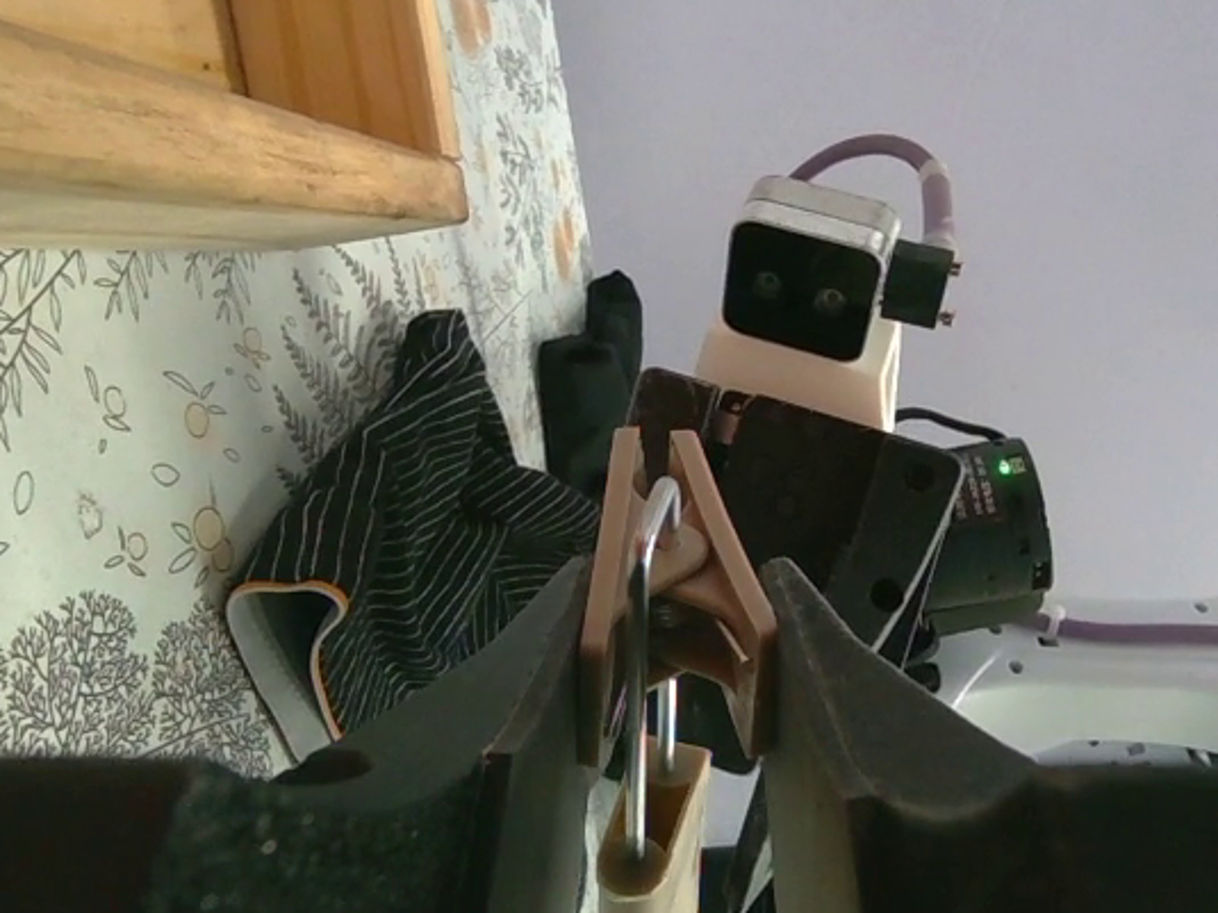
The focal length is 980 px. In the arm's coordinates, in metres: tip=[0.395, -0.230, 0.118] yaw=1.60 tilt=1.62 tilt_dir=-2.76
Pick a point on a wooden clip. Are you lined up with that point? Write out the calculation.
Wooden clip: pixel (716, 636)
Where the gripper would land if it went straight down: (4, 652)
Offset right in the picture: about 0.001 m
Offset up in the picture: about -0.015 m
Picture right, in the arm's axes = (cos(yaw), sin(yaw)) = (cos(1.60), sin(1.60)) = (-0.029, 1.000)
Picture up, in the arm's axes = (-sin(yaw), cos(yaw)) = (-1.000, -0.029)
Move = offset right * picture right + offset up * picture up = 0.001 * (-0.029, 1.000) + (-0.015) * (-1.000, -0.029) = (0.015, 0.001) m
New position = tip + move = (0.395, -0.230) + (0.015, 0.001) = (0.410, -0.229) m
Length of the move = sqrt(0.015^2 + 0.001^2) = 0.015 m
Lined up (within 0.02 m)? 0.015 < 0.02, so yes
